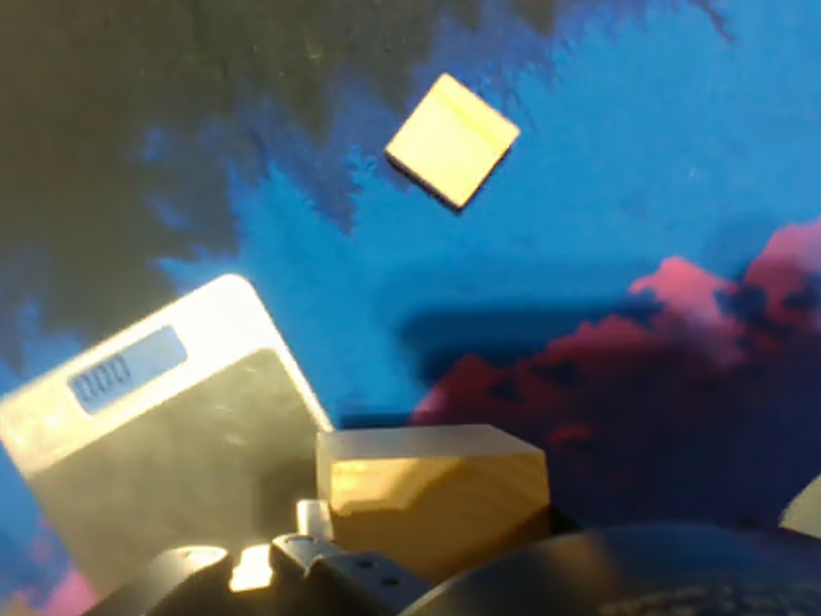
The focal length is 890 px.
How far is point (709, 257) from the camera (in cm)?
30.7
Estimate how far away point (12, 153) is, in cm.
31.5
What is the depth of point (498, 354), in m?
0.315
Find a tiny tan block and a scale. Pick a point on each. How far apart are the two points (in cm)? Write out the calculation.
Tiny tan block: pixel (452, 141), depth ~ 27.7 cm
Scale: pixel (172, 455), depth ~ 31.1 cm
Difference in the image plane ~ 13.8 cm
Depth difference = 31.1 - 27.7 = 3.4 cm
Total distance = sqrt(difference in the image plane**2 + depth difference**2) = sqrt(13.8**2 + 3.4**2) = 14.2 cm
